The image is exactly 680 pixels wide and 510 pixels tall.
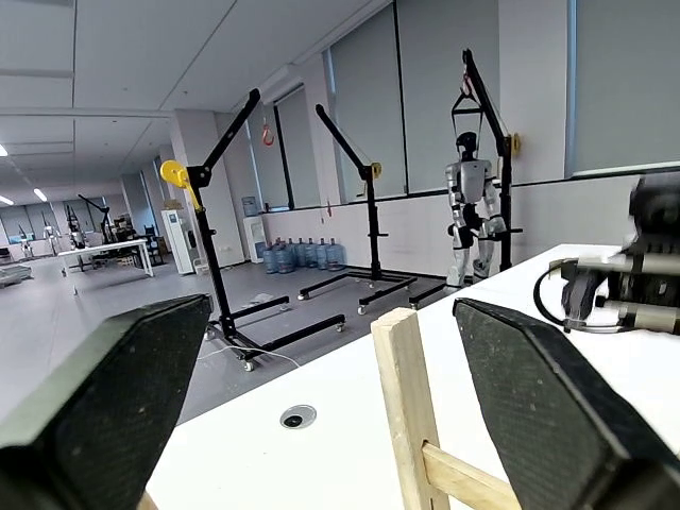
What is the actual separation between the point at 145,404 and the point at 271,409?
1.663ft

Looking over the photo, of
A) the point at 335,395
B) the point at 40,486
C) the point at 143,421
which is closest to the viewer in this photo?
the point at 40,486

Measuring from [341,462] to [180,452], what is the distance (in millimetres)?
239

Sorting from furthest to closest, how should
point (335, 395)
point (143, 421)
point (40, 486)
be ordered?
point (335, 395), point (143, 421), point (40, 486)

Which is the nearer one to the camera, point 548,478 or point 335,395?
point 548,478

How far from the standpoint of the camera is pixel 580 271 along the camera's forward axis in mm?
214

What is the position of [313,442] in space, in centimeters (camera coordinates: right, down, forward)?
(-3.6, 22.8, 45.0)

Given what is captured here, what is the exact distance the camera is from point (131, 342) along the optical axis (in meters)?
0.063

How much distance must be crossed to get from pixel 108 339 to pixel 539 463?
8.5 centimetres

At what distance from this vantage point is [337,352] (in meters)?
0.691

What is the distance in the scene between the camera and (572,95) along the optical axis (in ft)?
6.969

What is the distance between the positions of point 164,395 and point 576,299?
0.238 m

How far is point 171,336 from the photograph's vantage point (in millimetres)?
77

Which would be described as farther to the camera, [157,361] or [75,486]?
[157,361]

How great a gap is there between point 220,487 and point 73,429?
1.430 feet

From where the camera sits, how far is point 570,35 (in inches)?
80.16

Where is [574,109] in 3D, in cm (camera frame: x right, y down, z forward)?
(155.6, -112.0, 214.0)

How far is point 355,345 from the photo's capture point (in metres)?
0.703

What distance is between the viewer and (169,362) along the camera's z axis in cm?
7.6

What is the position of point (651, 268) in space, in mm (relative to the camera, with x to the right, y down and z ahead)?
(190, -6, 195)

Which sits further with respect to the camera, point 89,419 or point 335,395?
point 335,395

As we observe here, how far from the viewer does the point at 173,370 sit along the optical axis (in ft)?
0.255

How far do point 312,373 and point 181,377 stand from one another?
563 millimetres
